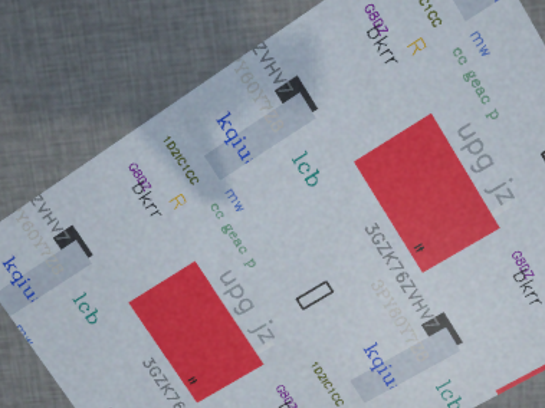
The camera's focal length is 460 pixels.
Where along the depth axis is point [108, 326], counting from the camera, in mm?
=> Estimated at 246mm.
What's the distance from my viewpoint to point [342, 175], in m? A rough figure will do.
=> Close to 0.22m.
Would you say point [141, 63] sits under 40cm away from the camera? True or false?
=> true
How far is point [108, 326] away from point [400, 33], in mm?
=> Approximately 207mm.
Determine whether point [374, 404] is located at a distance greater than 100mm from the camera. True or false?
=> true
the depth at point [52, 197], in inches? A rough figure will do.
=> 9in from the camera.
